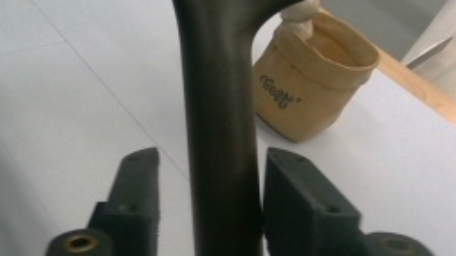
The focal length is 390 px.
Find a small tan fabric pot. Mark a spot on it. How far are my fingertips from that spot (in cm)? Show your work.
Where the fingertips would meet: pixel (207, 184), depth ≈ 11.2 cm
Small tan fabric pot: pixel (310, 73), depth ≈ 27.6 cm
Ahead = object depth - fingertip depth = 27.6 - 11.2 = 16.4 cm
Right of the fingertips ≈ 8.6 cm
Down from the fingertips ≈ -6.9 cm
Straight-line distance = sqrt(ahead^2 + right^2 + down^2) = sqrt(16.4^2 + 8.6^2 + (-6.9)^2) = 19.8 cm
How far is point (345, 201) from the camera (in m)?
0.08
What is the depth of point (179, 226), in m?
0.24
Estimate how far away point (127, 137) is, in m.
0.28
